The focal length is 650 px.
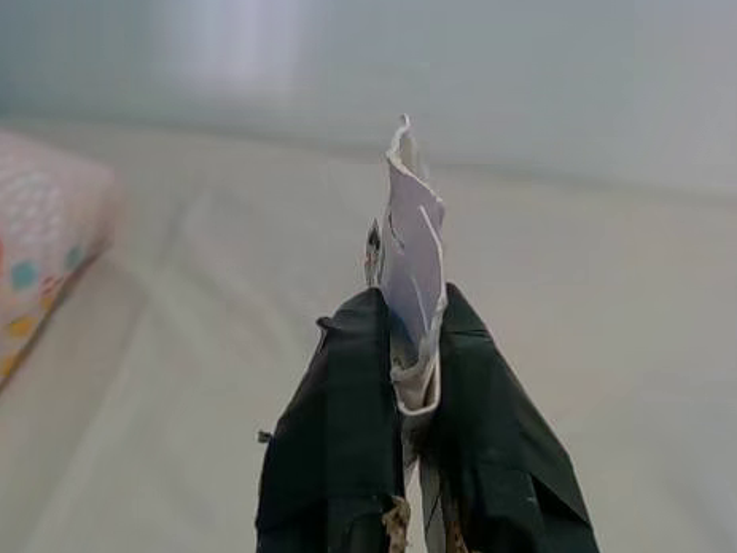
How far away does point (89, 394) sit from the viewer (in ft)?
1.360

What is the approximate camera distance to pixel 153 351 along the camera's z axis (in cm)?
45.6

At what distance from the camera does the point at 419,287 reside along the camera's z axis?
0.085m

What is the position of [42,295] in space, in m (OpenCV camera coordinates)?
(-0.215, 0.013, 0.414)

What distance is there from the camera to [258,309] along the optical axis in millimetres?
515

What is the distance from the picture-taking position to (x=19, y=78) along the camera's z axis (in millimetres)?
832

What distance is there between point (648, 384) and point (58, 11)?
2.630ft

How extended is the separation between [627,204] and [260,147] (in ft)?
1.556

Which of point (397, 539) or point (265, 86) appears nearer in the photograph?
point (397, 539)

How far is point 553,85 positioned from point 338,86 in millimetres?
274

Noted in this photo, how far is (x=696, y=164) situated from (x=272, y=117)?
55.9cm

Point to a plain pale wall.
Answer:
(535, 0)

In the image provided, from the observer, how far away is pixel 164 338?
469 millimetres

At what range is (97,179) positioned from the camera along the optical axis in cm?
50.0

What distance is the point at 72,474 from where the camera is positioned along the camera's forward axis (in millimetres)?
361

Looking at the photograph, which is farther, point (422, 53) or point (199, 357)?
point (422, 53)

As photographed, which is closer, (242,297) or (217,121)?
(242,297)

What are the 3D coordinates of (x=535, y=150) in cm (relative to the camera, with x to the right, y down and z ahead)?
(21.9, -16.7, 85.8)
